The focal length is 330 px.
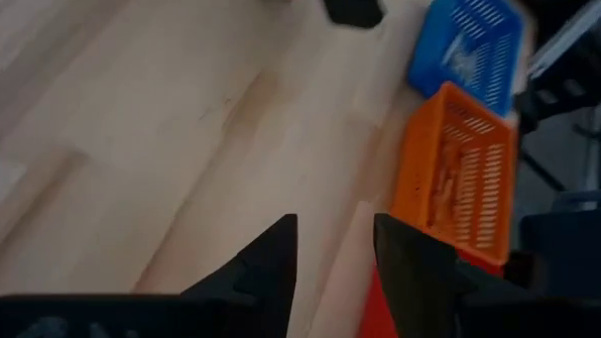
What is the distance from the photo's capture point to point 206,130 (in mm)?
264

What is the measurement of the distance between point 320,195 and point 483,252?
16.0cm

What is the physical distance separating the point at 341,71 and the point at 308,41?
4.4cm

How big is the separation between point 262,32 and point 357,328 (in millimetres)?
283

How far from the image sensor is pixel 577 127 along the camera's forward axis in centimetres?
212.5

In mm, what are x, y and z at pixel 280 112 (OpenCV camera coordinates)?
(-17, -51, 296)

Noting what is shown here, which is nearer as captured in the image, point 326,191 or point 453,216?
point 326,191

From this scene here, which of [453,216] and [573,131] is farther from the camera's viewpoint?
[573,131]

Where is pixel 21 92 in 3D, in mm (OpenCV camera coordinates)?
(-181, -50, 218)

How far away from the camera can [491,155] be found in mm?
357

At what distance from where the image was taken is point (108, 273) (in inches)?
8.61

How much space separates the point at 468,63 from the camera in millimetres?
416

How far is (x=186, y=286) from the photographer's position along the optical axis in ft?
0.779

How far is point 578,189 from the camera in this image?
198.4 centimetres

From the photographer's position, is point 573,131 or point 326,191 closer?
point 326,191

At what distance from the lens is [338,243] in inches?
11.68

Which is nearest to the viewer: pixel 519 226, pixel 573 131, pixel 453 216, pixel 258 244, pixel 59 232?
pixel 258 244

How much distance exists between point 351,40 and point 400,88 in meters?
0.076

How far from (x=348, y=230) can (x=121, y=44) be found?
240 millimetres

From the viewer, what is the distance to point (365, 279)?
0.302 m

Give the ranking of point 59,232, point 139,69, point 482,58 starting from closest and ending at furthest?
point 59,232
point 139,69
point 482,58

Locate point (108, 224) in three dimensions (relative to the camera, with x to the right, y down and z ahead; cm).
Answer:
(-13.0, 3.8, 22.4)

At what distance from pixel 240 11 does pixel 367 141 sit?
0.559ft
